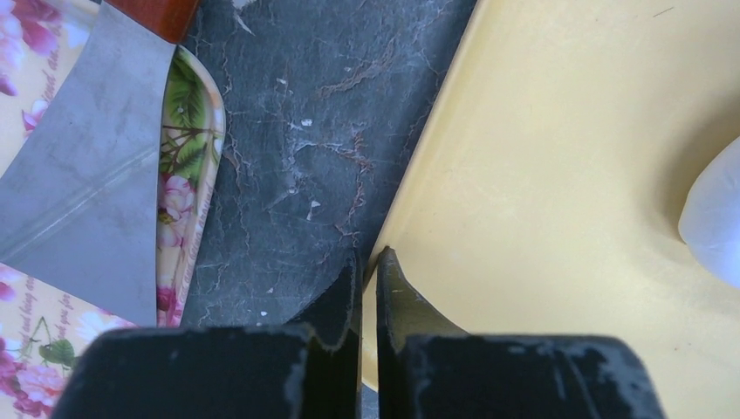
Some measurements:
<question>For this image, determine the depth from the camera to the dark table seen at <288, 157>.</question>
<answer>It's about 0.139 meters away.</answer>
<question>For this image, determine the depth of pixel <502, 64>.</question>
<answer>It's about 0.121 meters away.</answer>
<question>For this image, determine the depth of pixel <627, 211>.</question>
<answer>It's about 0.139 meters away.</answer>
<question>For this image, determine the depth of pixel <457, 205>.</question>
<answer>It's about 0.142 meters away.</answer>
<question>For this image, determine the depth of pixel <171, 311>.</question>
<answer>It's about 0.161 meters away.</answer>
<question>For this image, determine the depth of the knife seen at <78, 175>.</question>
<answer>It's about 0.130 meters away.</answer>
